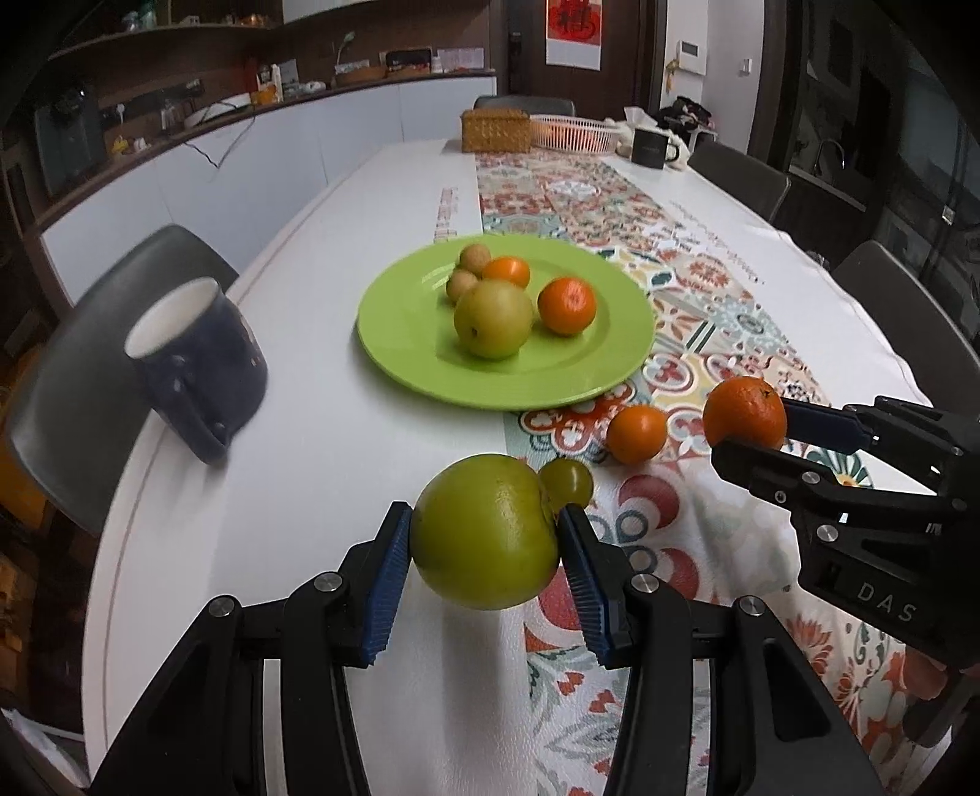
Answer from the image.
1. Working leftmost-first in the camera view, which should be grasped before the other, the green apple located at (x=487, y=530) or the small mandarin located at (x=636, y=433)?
the green apple
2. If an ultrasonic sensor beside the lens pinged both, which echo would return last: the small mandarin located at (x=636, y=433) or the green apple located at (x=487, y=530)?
the small mandarin
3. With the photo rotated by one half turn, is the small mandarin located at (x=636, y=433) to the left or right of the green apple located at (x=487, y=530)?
left
